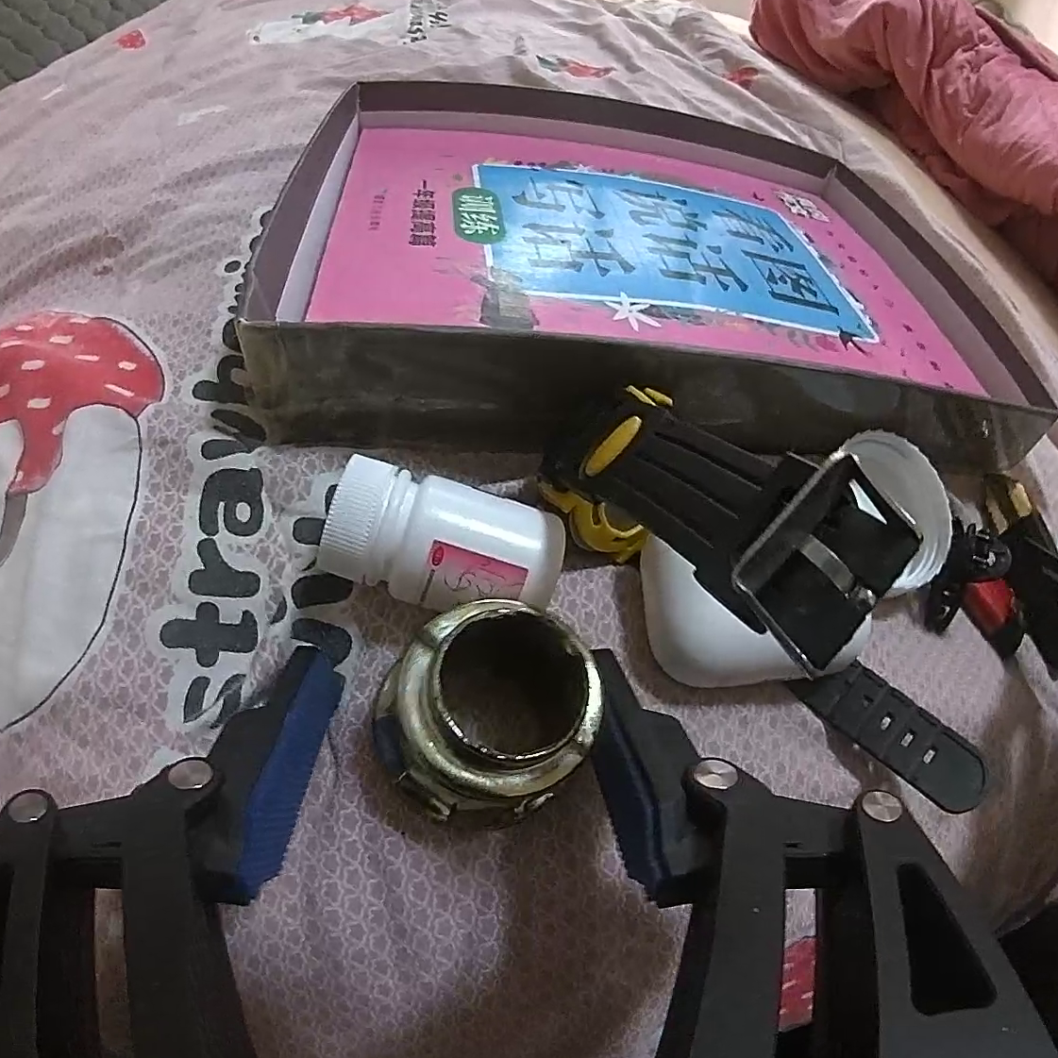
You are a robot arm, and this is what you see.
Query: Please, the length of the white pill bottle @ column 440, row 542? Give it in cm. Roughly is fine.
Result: 5 cm
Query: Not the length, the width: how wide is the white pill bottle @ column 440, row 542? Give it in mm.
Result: 25 mm
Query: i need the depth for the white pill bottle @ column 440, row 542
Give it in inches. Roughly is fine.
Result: 4 in
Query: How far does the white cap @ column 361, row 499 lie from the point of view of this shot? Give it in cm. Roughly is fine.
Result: 11 cm
